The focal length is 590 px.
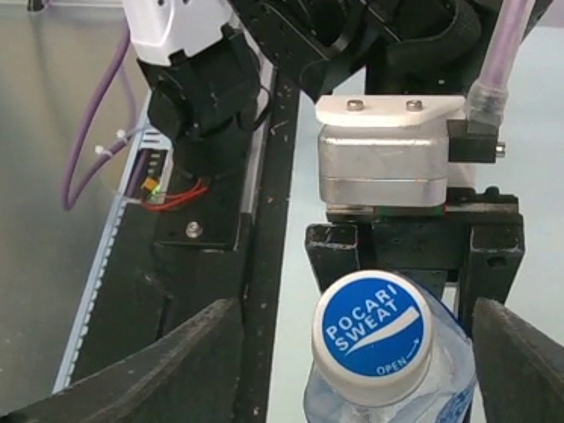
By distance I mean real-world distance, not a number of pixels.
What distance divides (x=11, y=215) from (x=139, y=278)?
0.148 m

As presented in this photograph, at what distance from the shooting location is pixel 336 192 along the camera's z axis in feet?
0.646

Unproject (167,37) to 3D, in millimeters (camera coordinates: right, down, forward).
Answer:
(-81, -125, 444)

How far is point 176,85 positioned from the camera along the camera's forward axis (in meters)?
0.462

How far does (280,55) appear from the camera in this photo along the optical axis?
324mm

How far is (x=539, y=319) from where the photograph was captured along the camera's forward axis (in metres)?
0.470

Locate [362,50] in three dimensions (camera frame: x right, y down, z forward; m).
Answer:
(0.041, -0.081, 0.301)

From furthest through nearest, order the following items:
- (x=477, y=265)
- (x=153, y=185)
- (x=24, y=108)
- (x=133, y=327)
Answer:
(x=24, y=108)
(x=153, y=185)
(x=133, y=327)
(x=477, y=265)

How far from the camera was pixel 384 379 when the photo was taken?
132mm

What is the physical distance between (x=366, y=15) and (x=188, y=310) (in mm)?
299

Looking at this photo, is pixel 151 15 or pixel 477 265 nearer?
pixel 477 265

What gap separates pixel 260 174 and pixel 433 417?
1.425ft

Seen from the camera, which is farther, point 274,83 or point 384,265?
point 274,83

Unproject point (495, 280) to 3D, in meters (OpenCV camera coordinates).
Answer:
(0.088, 0.028, 0.234)

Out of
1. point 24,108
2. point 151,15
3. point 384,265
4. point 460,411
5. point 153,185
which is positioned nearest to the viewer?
point 460,411

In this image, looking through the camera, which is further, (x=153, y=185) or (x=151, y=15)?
(x=153, y=185)

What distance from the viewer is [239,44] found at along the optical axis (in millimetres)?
480

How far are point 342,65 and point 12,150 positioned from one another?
435mm

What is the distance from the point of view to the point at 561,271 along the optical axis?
49.7 cm

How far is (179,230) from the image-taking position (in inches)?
21.35

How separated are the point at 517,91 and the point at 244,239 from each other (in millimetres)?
354

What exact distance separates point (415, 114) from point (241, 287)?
1.130 feet

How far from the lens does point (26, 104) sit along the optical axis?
0.667 metres
